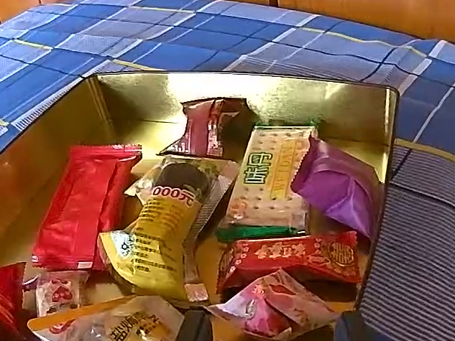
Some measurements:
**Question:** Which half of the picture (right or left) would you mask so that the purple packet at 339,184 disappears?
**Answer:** right

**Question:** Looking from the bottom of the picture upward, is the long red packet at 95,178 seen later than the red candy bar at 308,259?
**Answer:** yes

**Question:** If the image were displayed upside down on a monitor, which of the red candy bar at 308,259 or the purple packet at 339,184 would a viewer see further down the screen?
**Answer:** the purple packet

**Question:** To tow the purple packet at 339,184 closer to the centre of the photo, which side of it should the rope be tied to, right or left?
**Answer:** left

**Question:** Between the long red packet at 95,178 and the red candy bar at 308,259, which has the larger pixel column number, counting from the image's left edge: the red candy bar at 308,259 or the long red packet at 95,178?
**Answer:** the red candy bar

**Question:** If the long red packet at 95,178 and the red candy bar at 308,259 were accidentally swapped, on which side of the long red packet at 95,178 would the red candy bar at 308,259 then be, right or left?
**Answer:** left

